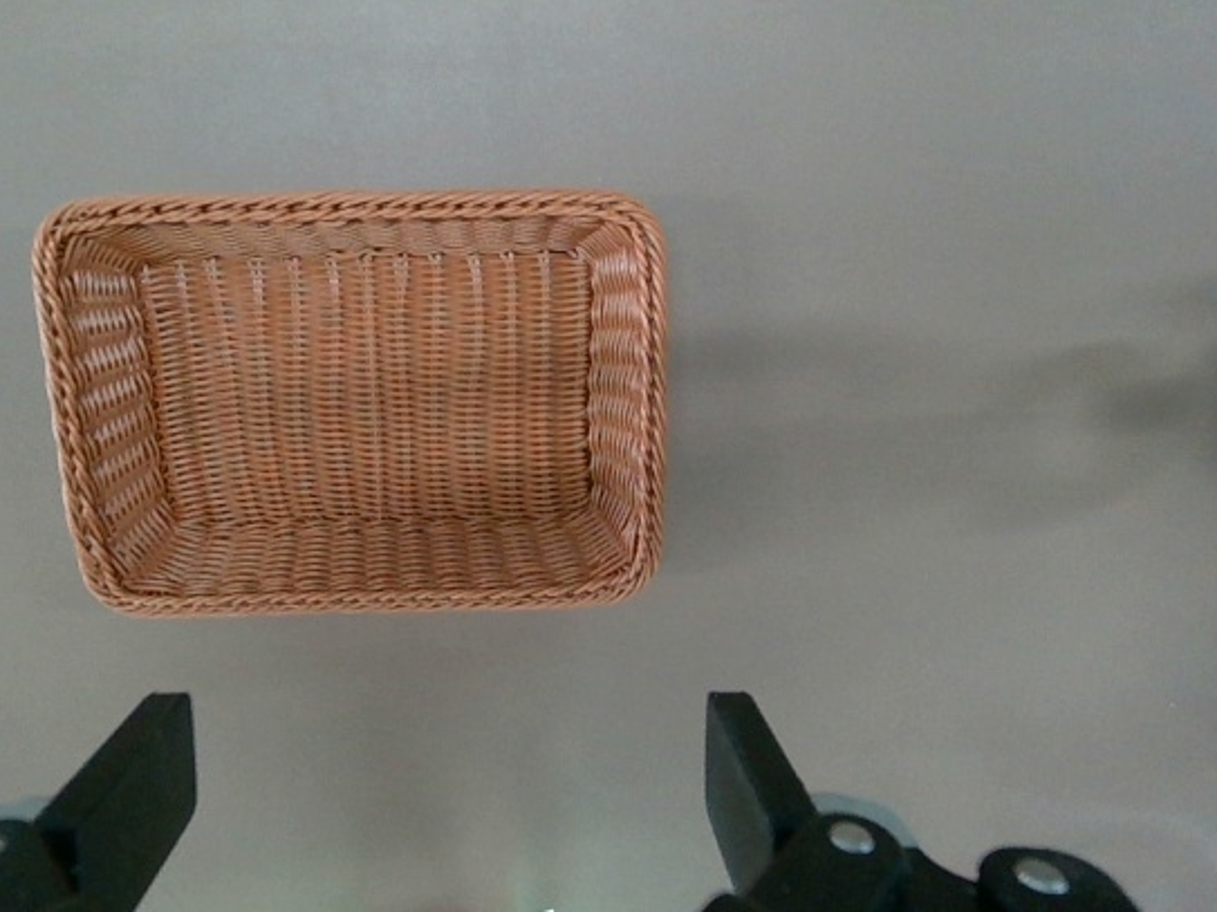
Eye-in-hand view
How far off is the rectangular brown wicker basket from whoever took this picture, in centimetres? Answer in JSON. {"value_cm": 54.6}
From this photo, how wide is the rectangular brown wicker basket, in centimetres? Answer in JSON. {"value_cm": 24.2}
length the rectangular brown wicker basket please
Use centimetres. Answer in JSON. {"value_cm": 34.2}
